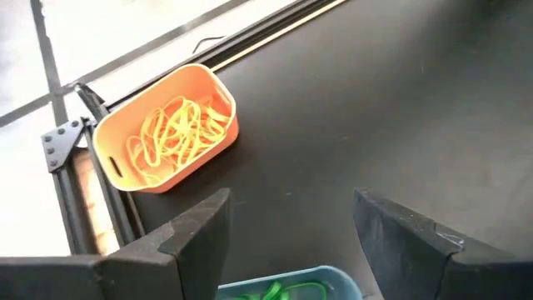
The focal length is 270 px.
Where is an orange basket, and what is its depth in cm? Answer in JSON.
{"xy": [193, 82], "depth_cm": 33.4}
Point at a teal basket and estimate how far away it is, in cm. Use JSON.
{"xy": [337, 287], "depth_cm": 25.3}
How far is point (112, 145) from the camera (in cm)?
32.0
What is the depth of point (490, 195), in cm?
28.3
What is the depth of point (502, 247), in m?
0.266
